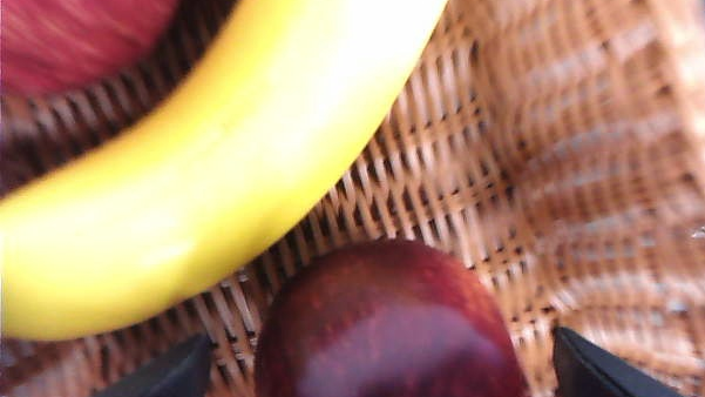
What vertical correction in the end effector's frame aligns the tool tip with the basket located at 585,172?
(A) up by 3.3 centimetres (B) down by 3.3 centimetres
A
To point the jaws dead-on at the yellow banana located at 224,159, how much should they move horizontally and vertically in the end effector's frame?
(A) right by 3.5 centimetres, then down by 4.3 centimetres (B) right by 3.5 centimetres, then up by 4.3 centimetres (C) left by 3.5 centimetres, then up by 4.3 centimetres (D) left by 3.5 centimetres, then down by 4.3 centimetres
C
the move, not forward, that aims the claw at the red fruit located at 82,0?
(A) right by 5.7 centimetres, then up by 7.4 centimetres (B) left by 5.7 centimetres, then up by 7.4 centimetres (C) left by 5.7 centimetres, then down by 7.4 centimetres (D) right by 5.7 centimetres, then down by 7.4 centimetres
B
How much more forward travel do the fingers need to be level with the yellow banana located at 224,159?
0.6 centimetres.
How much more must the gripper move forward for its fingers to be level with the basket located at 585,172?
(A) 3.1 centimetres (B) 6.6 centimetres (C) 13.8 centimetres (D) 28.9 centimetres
A
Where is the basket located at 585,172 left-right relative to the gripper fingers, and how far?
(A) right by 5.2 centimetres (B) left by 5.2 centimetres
A
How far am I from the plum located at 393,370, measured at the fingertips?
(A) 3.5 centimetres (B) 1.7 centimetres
B
